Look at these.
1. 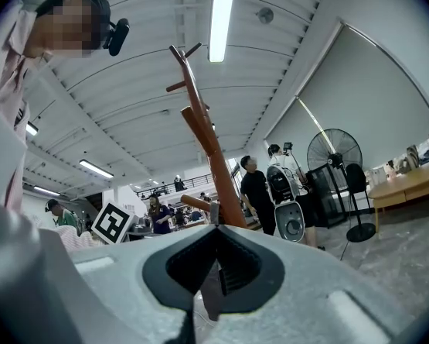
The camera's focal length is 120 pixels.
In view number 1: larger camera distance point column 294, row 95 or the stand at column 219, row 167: Point column 294, row 95.
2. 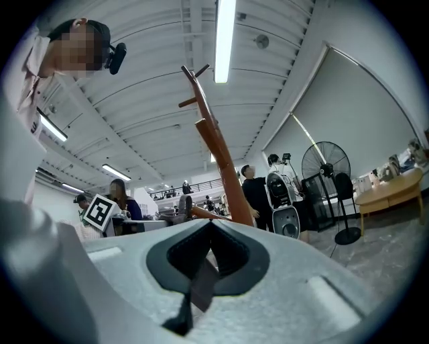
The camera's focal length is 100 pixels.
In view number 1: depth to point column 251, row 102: 2.34 m.
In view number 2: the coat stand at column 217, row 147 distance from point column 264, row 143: 3.40 m.
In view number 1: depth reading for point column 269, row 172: 1.32 m.
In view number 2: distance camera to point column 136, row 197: 3.89 m.
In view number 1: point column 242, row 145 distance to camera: 4.28 m.
